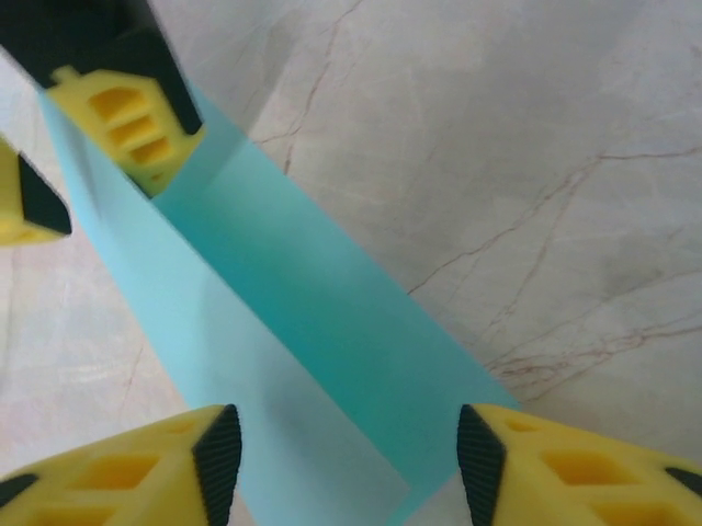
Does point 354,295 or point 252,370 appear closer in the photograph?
point 354,295

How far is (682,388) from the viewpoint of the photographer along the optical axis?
0.080m

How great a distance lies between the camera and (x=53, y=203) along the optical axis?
135mm

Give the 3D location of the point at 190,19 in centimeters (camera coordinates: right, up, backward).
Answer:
(-6.3, 10.1, -17.5)

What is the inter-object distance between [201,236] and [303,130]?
0.059 m

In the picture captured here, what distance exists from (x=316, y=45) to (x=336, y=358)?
3.84 inches

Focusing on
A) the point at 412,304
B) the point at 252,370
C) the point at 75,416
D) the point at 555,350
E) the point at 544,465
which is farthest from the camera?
the point at 75,416

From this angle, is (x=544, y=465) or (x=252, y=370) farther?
(x=252, y=370)

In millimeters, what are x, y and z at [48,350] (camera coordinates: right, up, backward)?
(-170, -49, -245)

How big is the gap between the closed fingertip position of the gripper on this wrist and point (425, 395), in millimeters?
27

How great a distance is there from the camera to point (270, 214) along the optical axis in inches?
5.69

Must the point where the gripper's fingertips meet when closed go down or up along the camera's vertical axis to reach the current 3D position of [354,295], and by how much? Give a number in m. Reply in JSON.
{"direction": "up", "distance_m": 0.026}

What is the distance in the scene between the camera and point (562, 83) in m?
0.094

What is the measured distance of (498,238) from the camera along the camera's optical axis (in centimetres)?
10.1

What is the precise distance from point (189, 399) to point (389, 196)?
113 millimetres

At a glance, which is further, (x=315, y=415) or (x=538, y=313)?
(x=315, y=415)

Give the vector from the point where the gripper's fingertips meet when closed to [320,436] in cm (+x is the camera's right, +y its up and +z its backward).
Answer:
(-0.8, -1.7, -3.6)

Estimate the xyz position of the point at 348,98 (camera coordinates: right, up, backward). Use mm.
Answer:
(1, 49, -127)

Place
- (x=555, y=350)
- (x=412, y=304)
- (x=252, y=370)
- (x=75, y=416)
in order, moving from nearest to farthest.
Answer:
(x=555, y=350) → (x=412, y=304) → (x=252, y=370) → (x=75, y=416)

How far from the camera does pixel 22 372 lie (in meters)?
0.266

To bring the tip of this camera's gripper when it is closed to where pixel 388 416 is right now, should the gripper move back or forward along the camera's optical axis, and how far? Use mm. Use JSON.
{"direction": "forward", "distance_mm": 23}

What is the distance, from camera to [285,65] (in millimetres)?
143

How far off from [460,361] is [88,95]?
0.333ft

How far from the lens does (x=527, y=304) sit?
0.097 meters

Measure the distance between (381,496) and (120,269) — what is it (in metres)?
0.154

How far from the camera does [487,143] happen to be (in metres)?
0.103

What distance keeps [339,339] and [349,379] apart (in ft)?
0.039
